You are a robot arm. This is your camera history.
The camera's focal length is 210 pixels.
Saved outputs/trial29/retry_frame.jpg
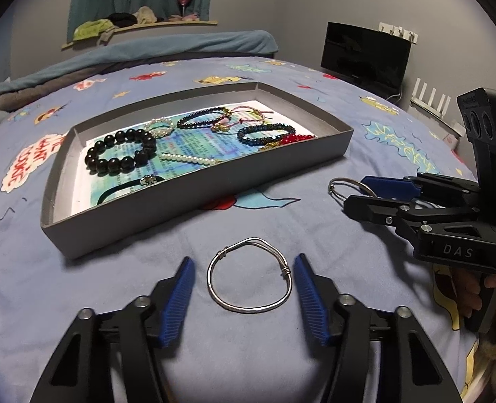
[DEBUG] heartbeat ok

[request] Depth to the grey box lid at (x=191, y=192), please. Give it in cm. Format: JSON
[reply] {"result_cm": 13.0}
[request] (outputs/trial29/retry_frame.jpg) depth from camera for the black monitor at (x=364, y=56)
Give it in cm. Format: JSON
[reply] {"result_cm": 104.1}
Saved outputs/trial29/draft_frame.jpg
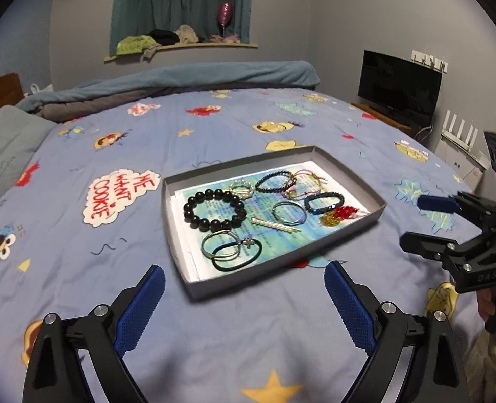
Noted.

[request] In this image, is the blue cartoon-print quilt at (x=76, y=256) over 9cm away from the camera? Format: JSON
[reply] {"result": true}
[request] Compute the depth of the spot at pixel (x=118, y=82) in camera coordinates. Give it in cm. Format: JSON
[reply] {"result_cm": 78.9}
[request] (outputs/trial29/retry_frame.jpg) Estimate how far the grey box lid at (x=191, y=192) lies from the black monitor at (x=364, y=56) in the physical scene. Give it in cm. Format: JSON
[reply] {"result_cm": 162.2}
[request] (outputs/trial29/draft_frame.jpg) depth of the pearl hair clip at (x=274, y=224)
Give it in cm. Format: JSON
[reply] {"result_cm": 27.0}
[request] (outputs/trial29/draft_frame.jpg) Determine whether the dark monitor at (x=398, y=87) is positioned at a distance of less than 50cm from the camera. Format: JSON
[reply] {"result": false}
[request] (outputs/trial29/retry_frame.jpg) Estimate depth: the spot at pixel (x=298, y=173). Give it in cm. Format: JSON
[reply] {"result_cm": 18.2}
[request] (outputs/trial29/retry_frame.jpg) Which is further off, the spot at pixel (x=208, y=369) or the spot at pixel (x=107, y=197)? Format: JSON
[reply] {"result": "spot at pixel (x=107, y=197)"}
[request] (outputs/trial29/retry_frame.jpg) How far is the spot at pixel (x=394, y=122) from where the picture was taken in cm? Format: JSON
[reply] {"result_cm": 38.2}
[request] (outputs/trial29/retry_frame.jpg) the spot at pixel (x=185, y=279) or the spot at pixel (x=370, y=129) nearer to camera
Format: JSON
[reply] {"result": "spot at pixel (x=185, y=279)"}
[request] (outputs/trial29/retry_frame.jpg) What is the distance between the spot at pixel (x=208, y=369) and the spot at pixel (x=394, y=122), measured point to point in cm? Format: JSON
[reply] {"result_cm": 55.2}
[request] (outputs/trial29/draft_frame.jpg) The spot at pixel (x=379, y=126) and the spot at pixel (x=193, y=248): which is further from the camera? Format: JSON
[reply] {"result": "spot at pixel (x=379, y=126)"}
